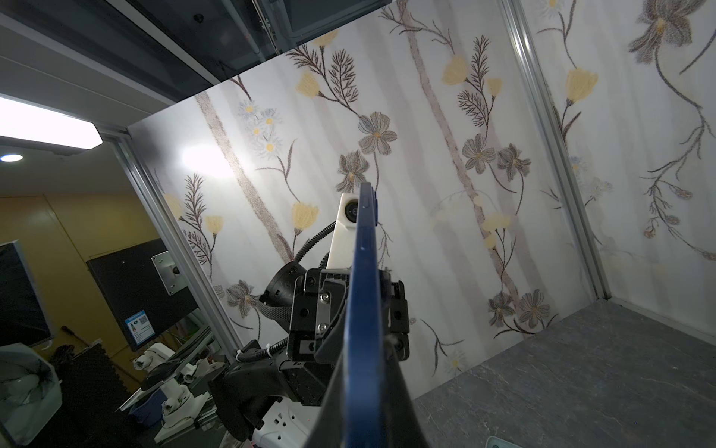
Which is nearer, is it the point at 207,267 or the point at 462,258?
the point at 207,267

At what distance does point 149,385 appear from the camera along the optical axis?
0.669 m

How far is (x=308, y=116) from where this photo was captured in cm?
66.0

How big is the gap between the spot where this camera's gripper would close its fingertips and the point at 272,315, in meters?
0.243

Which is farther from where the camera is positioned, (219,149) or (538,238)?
(538,238)

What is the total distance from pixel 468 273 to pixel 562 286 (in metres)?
0.302

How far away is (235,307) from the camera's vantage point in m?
0.690

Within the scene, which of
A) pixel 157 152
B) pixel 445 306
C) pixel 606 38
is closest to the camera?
pixel 606 38

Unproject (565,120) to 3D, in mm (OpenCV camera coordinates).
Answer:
(527, -236, 676)

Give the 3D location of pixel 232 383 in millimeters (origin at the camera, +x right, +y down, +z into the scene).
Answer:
(-200, 234, 374)

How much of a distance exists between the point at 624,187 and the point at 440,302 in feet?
1.720

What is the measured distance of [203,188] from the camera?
65.1 centimetres

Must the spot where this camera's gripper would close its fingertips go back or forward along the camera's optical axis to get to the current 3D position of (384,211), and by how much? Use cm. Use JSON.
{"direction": "forward", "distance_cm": 61.6}

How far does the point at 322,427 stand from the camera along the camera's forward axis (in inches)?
2.37

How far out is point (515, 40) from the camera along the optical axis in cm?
68.0

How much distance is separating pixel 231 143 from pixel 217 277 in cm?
33.4

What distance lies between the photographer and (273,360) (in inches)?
13.19

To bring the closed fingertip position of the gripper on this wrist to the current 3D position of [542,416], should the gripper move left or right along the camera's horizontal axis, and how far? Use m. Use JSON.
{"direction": "right", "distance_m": 0.375}

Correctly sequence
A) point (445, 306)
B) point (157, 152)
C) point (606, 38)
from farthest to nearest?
point (445, 306) → point (157, 152) → point (606, 38)

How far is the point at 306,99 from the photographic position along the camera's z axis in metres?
0.655

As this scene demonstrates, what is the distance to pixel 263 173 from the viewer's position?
663 mm

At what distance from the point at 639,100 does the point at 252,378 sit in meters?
0.848

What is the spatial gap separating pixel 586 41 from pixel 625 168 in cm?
28.5

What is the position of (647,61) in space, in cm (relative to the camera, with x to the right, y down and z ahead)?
(53.1, -27.3, 47.8)

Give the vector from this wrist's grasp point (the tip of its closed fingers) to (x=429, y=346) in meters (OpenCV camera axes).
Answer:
(0.188, 0.320, 0.669)

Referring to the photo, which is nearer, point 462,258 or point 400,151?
point 400,151

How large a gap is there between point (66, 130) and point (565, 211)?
1.184 metres
